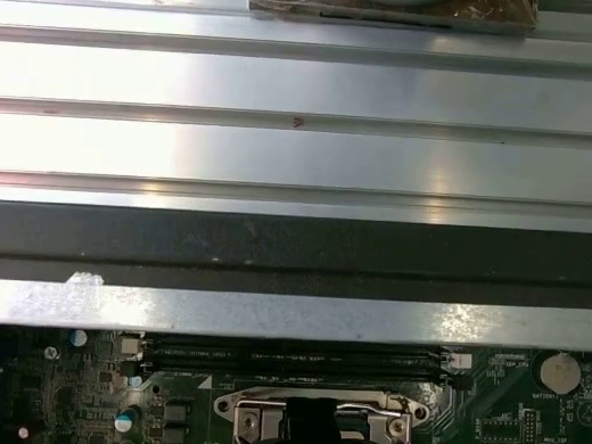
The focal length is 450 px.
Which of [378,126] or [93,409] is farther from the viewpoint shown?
[378,126]

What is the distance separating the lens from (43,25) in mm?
245

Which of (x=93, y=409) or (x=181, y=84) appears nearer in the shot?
(x=93, y=409)

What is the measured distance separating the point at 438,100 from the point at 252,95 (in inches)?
4.11

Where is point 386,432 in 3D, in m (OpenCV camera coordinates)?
(0.042, 0.098, 0.207)

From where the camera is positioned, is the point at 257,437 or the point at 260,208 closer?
the point at 257,437

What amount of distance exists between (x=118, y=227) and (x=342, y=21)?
0.756ft

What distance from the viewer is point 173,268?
2.65 inches

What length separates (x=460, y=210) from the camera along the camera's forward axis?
254 mm

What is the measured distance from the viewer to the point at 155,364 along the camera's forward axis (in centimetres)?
20.5

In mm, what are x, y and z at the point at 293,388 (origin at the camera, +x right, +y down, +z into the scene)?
(-1, 78, 209)

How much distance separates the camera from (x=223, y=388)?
209 mm

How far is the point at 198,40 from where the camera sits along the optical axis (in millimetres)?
252

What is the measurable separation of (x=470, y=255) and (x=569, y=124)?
0.239 m

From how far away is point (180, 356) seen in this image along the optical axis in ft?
0.681

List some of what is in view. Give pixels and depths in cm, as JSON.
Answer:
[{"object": "computer case", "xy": [285, 306], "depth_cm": 6.8}, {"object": "ribbed metal table", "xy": [285, 115], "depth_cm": 25.3}]

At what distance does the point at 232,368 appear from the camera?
209 mm
